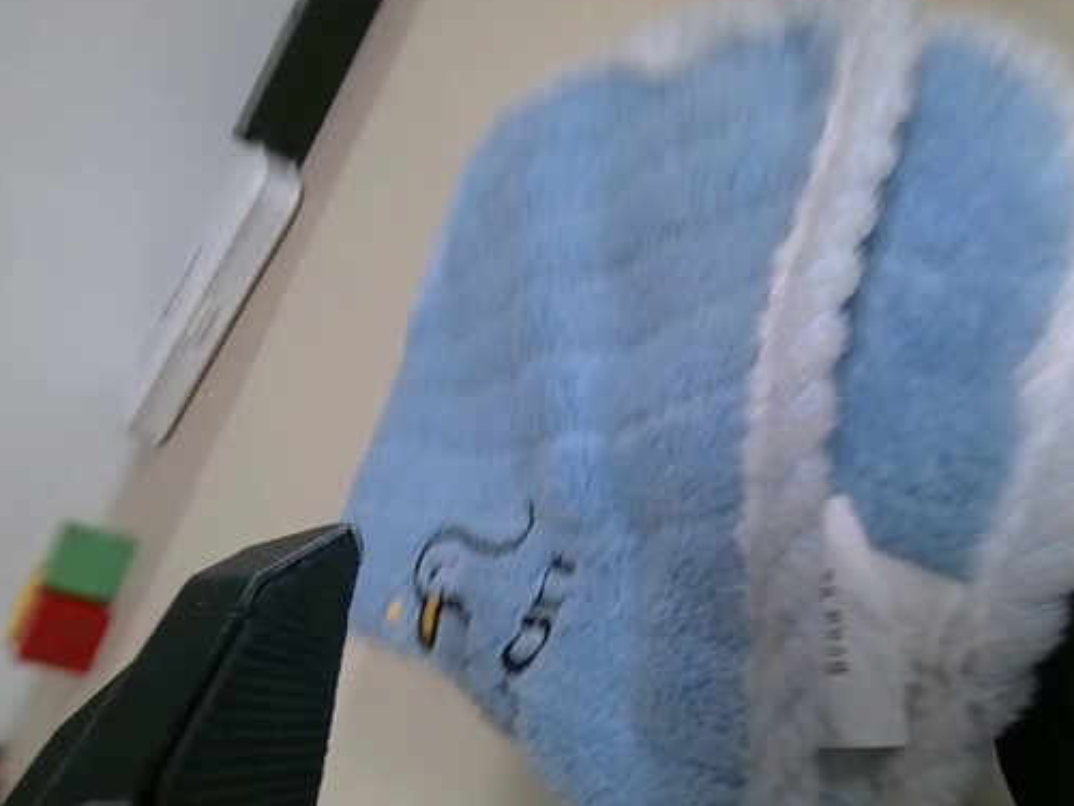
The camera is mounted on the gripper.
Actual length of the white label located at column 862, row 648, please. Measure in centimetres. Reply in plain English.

It measures roughly 1.9 cm.

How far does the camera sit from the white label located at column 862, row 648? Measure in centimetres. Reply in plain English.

It's 7.6 cm away.

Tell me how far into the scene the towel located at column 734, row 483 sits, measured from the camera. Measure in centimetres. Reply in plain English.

Somewhere near 8.8 cm.

